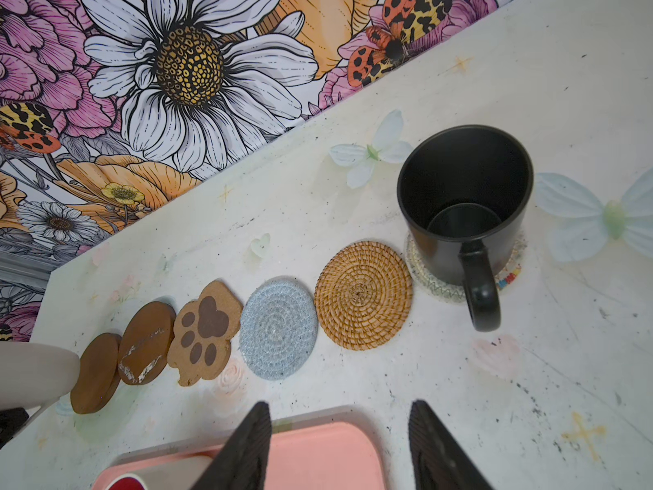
lateral/vertical alignment correction for the black mug
Answer: 10.7 centimetres to the right; 4.4 centimetres up
Estimate how much forward motion is left before the fingertips draw level with the pale translucent woven coaster seen at (446, 291).
Answer: 14.9 centimetres
How far forward is the end glossy brown disc coaster seen at (364, 283), measured from the fingertips along where the gripper points?
Answer: 18.4 centimetres
What lateral offset separates the end glossy brown disc coaster seen at (364, 283) from the gripper's fingertips?
Answer: 2.9 centimetres to the right
fingertips to the black mug, forward component along the approach axis only?
Answer: 16.5 centimetres
Which way is the pale translucent woven coaster seen at (446, 291), left or right of the gripper jaws?
Answer: right
